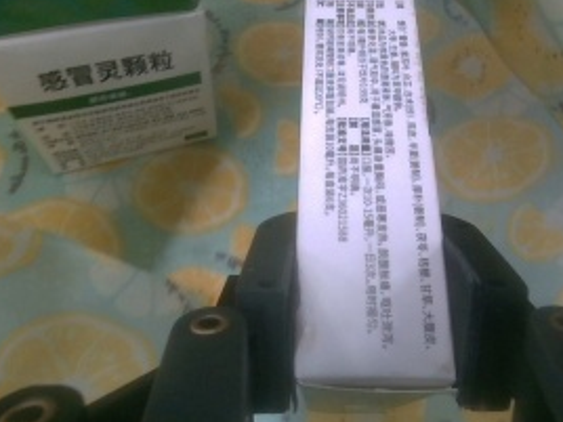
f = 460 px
What distance is the point at <99, 171> from the camera at?
(1) 0.111 m
(2) 0.214 m
Answer:
2
When you look at this photo, can you tell me which of the two, the point at <240, 95> or the point at <303, 341>, is positioned farther away from the camera that took it?
(1) the point at <303, 341>
(2) the point at <240, 95>
Answer:
2
From the camera's point of view, is the point at <471, 351> more than 0.03 m away?
(1) No
(2) Yes
Answer:
2
